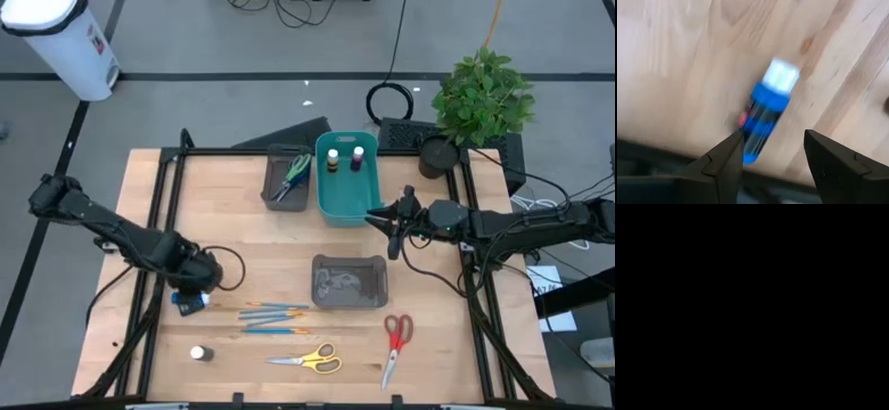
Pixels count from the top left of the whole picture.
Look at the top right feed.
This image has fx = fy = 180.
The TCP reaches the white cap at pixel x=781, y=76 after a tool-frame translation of 14 mm right, 21 mm up and 73 mm forward.
